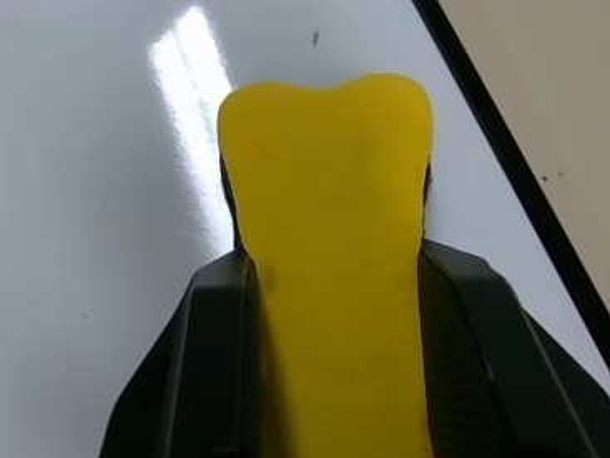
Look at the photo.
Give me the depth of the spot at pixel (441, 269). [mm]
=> About 88 mm.
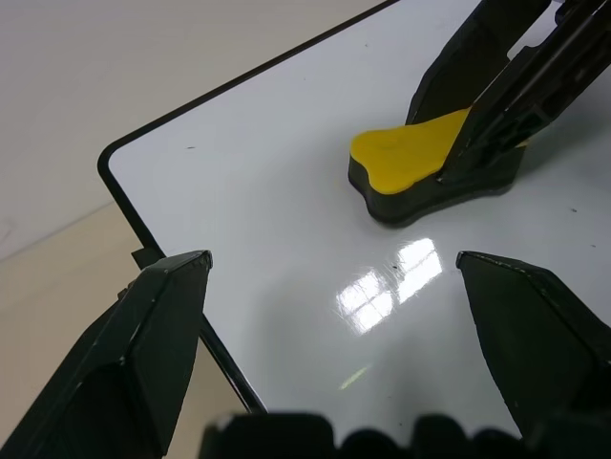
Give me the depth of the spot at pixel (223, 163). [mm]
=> About 176 mm.
